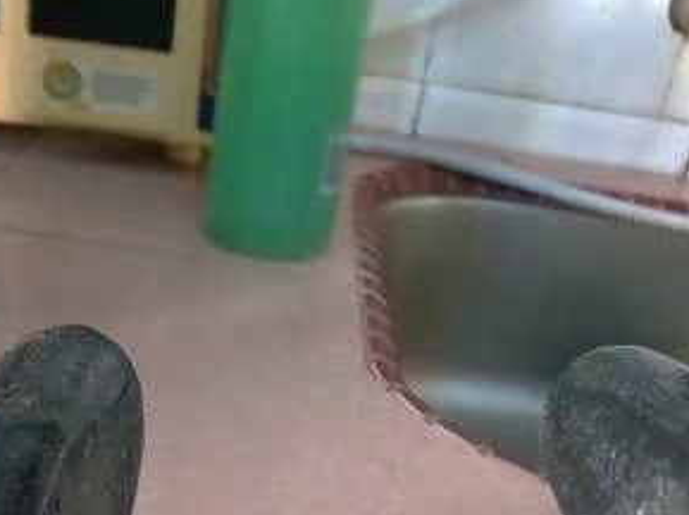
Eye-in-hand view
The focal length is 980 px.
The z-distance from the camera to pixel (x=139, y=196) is 46.2 cm.
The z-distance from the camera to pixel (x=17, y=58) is 45.9 cm.
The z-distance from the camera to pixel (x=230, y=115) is 40.3 cm.
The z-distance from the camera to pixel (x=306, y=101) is 39.2 cm.
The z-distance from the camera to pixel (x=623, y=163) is 67.7 cm.
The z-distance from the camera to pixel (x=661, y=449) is 8.4 cm.
